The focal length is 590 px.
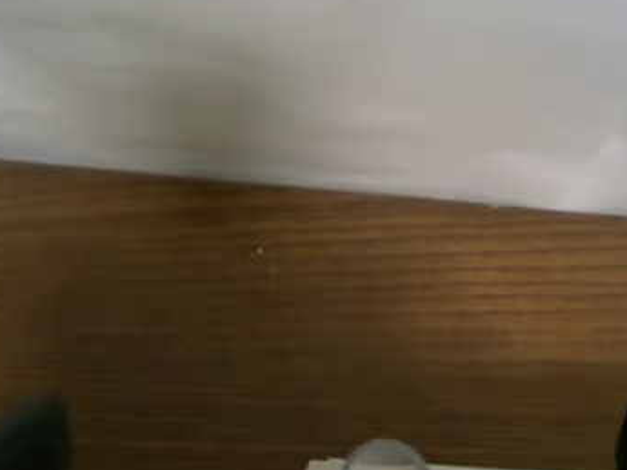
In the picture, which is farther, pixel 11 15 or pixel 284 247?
pixel 284 247

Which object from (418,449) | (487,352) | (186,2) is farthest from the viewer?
(487,352)

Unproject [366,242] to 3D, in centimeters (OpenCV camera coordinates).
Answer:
(2.6, 0.3, 28.1)

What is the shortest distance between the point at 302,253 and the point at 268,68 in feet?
0.287

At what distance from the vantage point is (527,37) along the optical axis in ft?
0.691

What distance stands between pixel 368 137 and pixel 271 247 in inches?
2.66

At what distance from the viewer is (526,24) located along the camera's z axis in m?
0.206

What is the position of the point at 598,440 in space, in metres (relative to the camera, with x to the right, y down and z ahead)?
(0.119, 0.086, 0.241)

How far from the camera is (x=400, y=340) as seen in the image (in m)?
0.257

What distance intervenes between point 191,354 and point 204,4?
0.138m

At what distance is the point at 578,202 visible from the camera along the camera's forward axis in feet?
0.955

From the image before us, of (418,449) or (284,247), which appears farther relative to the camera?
(284,247)

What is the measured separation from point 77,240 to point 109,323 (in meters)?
0.045

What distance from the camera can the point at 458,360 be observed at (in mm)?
253

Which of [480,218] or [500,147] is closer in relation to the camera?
[500,147]

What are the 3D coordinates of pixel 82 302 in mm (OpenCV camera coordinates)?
(-98, 29, 257)

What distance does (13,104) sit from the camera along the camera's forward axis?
0.261m

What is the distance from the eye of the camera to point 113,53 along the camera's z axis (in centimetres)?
23.1

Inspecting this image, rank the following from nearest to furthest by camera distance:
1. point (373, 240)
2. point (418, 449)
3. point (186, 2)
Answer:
point (186, 2) < point (418, 449) < point (373, 240)

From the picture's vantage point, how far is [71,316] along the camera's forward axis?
9.98 inches

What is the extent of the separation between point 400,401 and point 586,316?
100 millimetres

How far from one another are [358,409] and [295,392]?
0.027 meters

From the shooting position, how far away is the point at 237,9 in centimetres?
20.9
